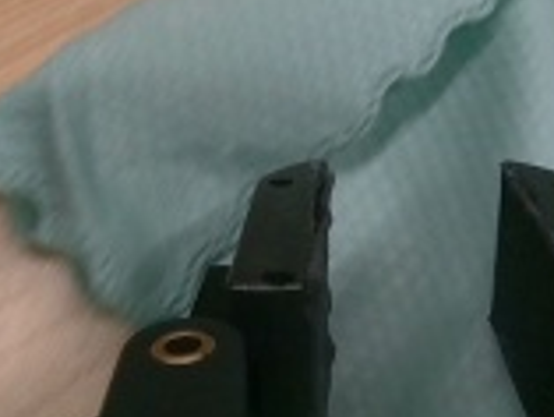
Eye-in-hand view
dist point (118,242) to point (199,227) (centimeters)? Just the number. Answer: 1.0
Give me the depth of point (531,206). Give it in centimeters. Just the number. Answer: 8.6
Please report the distance between the lens and point (118,242). Give it in centimeters. Just the number. Answer: 9.8
